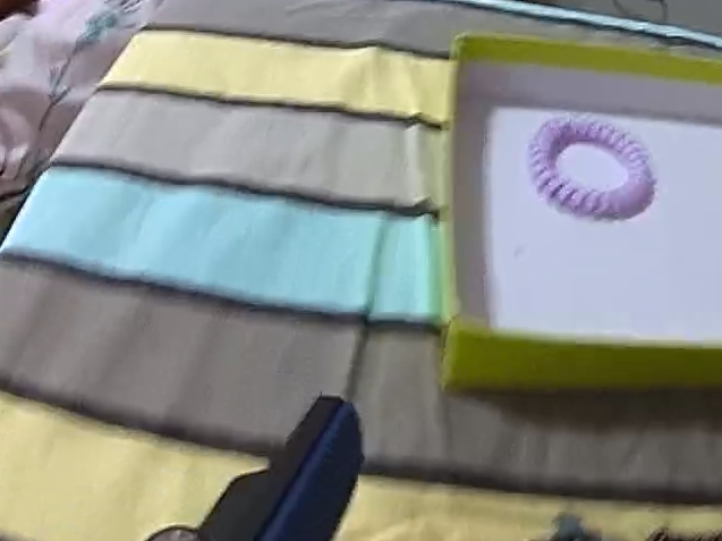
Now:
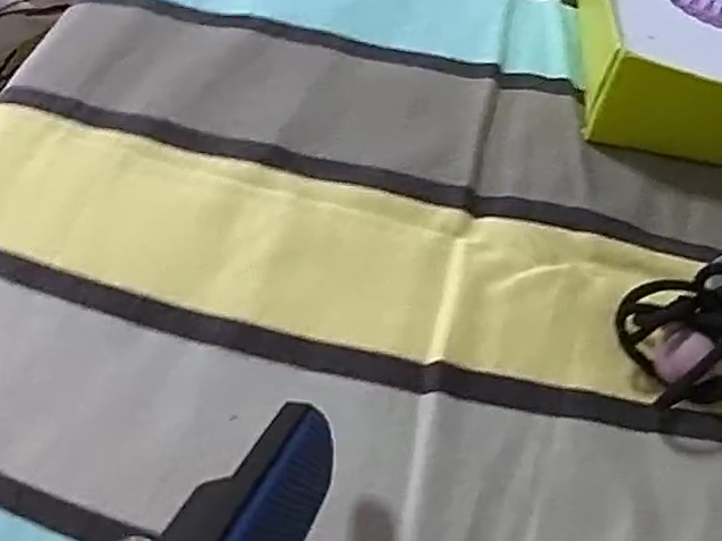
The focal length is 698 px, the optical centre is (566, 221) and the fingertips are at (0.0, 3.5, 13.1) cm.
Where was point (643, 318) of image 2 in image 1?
out of view
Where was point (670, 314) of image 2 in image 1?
out of view
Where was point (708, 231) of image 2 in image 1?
[568, 466]
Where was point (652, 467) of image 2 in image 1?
out of view
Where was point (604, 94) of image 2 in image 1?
[454, 352]
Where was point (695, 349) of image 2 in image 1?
out of view
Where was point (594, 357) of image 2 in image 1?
out of view
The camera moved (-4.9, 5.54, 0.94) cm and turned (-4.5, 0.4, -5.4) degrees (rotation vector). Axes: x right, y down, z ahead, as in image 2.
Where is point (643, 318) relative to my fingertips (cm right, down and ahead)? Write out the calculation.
Same point in image 1: out of view, so can't triangulate
Estimated depth ≈ 15.8 cm
Right of the camera = (x - centre x) · depth / focal length = (643 - 566) · 15.8 / 698 = 1.7 cm
Down from the camera = (y - centre y) · depth / focal length = (318 - 221) · 15.8 / 698 = 2.2 cm
Offset = (right, down, depth) - fingertips = (1.7, 2.2, 15.8) - (0.0, 3.5, 13.1) = (1.7, -1.3, 2.7) cm
Between the fingers? no
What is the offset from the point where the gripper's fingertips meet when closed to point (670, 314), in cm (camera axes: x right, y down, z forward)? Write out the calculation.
Same point in image 1: out of view, so can't triangulate
Estimated depth ≈ 15.8 cm
Right of the camera = (x - centre x) · depth / focal length = (670 - 566) · 15.8 / 698 = 2.4 cm
Down from the camera = (y - centre y) · depth / focal length = (314 - 221) · 15.8 / 698 = 2.1 cm
Offset = (right, down, depth) - fingertips = (2.4, 2.1, 15.8) - (0.0, 3.5, 13.1) = (2.4, -1.4, 2.7) cm
Between the fingers? no
